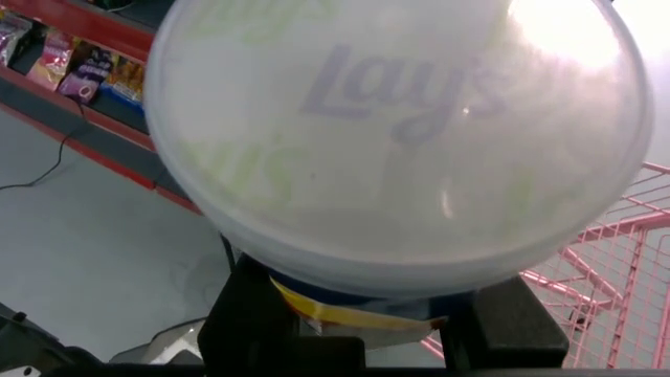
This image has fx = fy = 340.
> Could you estimate how far point (190,291) is from the camera (millimetres)?
Approx. 1185 millimetres.
> What's the z-distance of point (154,251) from the camera (millimetres)?
Approx. 1235 millimetres.
> How far is point (26,70) located from point (25,83) (millimetres)?
Approx. 34 millimetres.
> Please report the distance between the lens and point (25,83). Report lengths in millimetres.
Approx. 950 millimetres.
